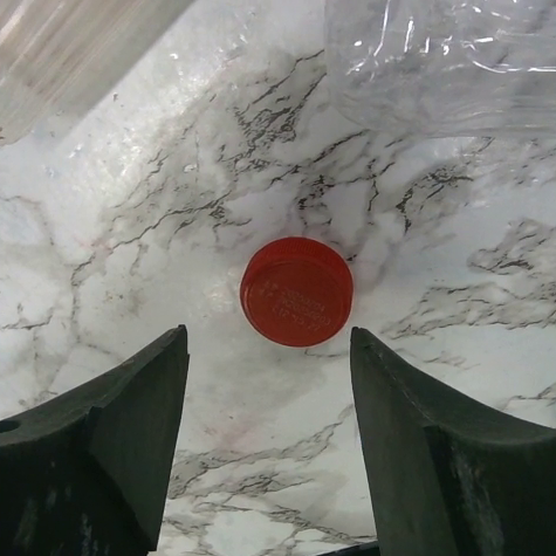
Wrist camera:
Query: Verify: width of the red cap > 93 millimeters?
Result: no
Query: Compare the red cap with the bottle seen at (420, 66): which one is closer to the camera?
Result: The closer one is the bottle.
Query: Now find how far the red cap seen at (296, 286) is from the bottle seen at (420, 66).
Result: ~77 millimeters
